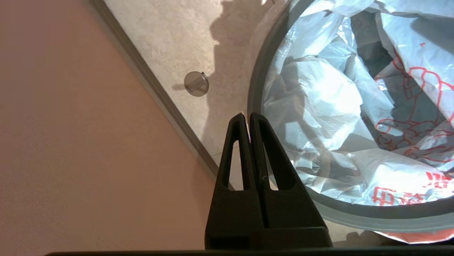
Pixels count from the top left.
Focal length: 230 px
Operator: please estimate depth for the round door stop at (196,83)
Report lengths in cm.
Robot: The estimated depth of the round door stop at (196,83) from the camera is 53.8 cm.
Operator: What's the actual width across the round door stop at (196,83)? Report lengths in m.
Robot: In reality, the round door stop at (196,83) is 0.062 m wide.
